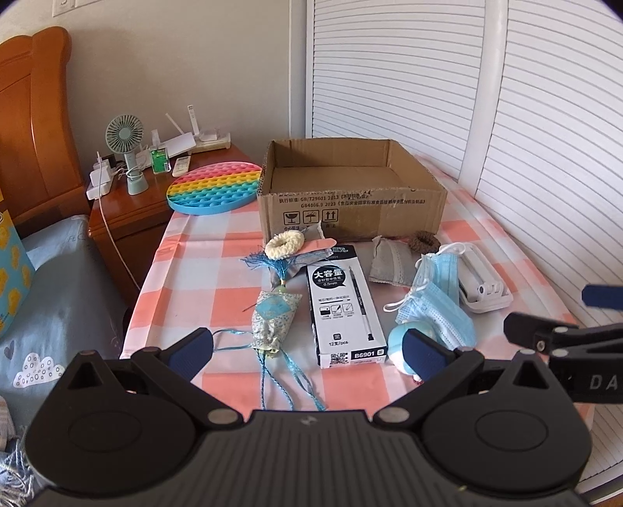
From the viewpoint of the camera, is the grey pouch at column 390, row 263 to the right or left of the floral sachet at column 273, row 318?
right
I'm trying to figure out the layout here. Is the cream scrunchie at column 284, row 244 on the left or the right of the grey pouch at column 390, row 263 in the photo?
left
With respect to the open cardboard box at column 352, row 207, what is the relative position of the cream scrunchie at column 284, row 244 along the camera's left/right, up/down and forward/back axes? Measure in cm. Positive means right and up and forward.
[-8.3, -5.0, -4.1]
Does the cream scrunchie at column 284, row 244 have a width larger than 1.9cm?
Yes
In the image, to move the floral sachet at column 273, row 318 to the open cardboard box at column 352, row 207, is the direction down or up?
up
